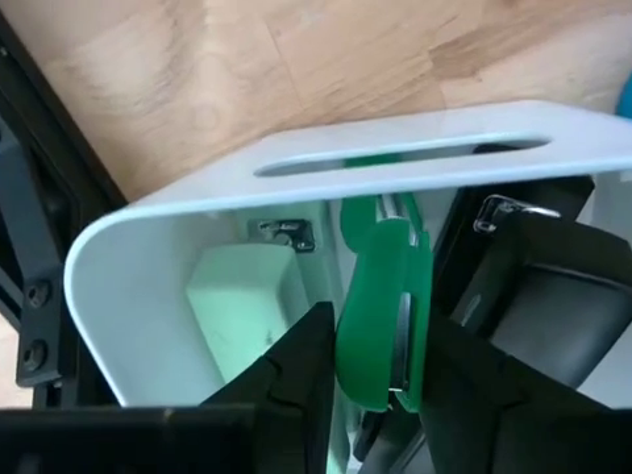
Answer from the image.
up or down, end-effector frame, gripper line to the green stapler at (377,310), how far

It's 1.2 cm up.

